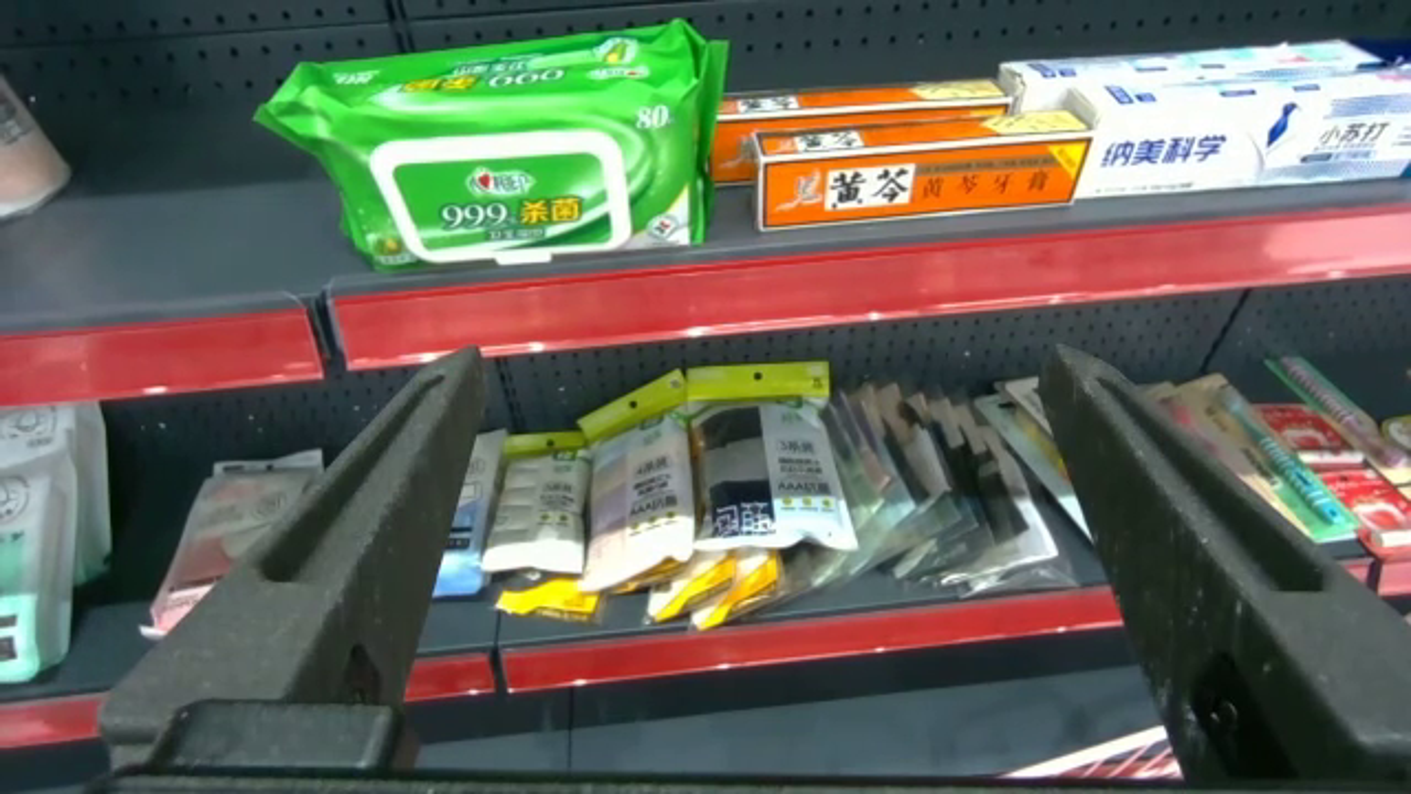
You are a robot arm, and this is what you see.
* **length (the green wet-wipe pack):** 18.7 centimetres
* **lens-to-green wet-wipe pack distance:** 33.5 centimetres
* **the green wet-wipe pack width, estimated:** 10.6 centimetres
